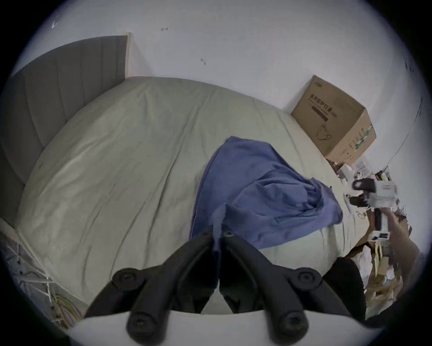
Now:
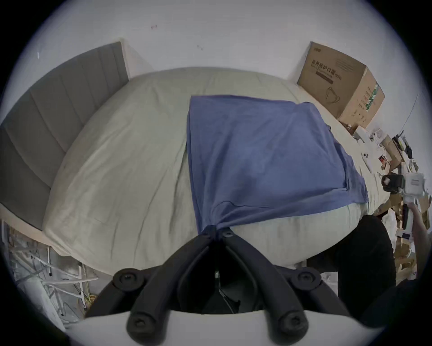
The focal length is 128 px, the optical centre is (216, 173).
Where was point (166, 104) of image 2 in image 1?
[154, 119]
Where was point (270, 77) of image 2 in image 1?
[265, 104]
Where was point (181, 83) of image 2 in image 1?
[175, 96]
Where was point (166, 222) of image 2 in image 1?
[137, 260]
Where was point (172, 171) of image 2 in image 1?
[147, 205]
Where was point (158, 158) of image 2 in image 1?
[134, 187]
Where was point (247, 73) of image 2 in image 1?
[244, 97]
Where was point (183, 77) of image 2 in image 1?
[179, 89]
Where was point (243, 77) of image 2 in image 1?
[239, 101]
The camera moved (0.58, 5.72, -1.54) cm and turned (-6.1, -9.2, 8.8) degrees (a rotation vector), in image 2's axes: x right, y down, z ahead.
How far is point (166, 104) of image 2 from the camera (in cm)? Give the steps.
Same point in image 1: (154, 119)
Lens distortion: too large to triangulate
Depth by eye: about 39.7 cm
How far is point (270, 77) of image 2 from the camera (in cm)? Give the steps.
Same point in image 1: (265, 104)
Lens distortion: too large to triangulate
Depth by eye: about 77.4 cm
